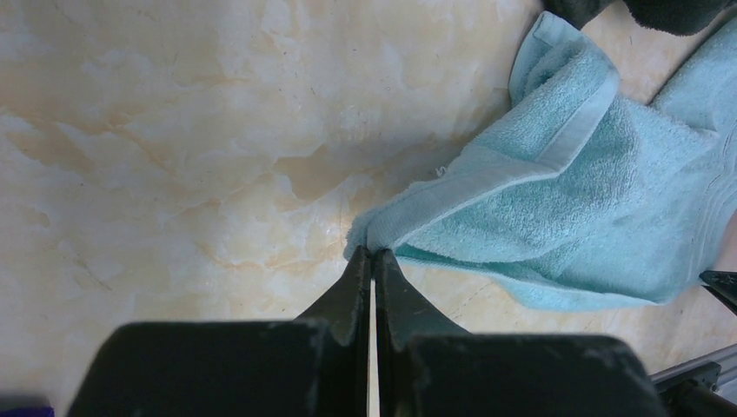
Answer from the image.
Comparing how far the spot at column 167, row 272 and the spot at column 669, row 81 are from the camera, the nearer is the spot at column 167, row 272.
As the crow flies, the spot at column 177, row 129 to the spot at column 167, row 272 is 71mm.
The camera is separated from the spot at column 523, row 313 by 322mm.
Weighing the spot at column 281, row 234 against the spot at column 4, row 161 for camera distance, the nearer is the spot at column 4, row 161.
Of the spot at column 177, row 129 and the spot at column 249, row 223, the one with the larger depth is the spot at column 249, row 223.
As the crow flies, the spot at column 4, row 161 to the spot at column 669, row 81 is 458mm.
